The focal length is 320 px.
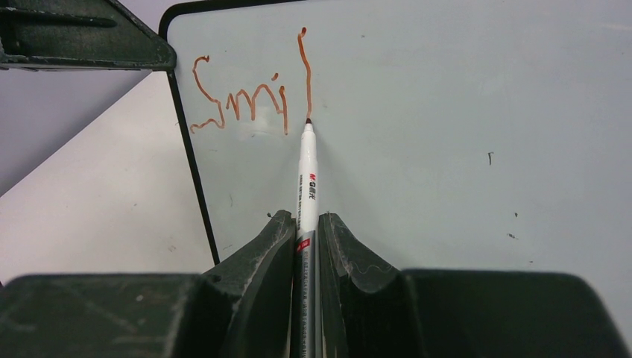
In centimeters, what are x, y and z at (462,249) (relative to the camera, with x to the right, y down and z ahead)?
(8.9, 4.2, 19.3)

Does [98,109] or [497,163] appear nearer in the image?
[497,163]

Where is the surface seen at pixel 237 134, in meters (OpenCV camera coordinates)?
(-0.050, -0.029, 0.210)

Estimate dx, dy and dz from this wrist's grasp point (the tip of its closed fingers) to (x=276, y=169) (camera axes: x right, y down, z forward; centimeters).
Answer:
(-2.2, -2.4, 6.3)

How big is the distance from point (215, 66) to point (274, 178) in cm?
7.8

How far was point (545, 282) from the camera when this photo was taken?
0.032 m

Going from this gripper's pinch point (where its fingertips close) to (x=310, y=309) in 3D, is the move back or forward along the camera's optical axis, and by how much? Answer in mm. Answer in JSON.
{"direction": "back", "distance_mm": 36}

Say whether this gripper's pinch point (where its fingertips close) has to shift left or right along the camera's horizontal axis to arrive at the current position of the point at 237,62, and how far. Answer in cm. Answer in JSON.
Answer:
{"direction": "left", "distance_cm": 4.2}

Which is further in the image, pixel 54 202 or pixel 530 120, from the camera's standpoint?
pixel 54 202

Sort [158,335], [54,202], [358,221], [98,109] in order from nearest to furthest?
[158,335]
[358,221]
[54,202]
[98,109]

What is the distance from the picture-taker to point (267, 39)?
0.583 ft

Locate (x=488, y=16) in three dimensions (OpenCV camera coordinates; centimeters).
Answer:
(7.8, -7.2, 14.2)

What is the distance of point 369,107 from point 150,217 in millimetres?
290

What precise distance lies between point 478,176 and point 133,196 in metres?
0.367

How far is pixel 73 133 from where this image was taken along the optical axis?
0.491 m

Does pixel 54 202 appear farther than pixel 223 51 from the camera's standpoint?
Yes

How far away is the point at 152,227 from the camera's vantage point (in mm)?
348

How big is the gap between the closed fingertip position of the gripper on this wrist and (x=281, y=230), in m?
0.037

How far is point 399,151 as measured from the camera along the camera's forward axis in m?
0.181

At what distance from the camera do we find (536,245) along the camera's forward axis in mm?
178

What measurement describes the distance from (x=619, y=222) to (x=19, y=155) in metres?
0.640

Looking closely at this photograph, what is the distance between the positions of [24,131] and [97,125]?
0.088 meters

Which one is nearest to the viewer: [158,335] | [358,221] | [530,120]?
[158,335]

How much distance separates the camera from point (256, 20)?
0.175 meters

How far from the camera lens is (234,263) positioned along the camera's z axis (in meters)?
0.084

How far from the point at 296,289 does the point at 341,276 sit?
0.160ft

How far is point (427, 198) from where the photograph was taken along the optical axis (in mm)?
187
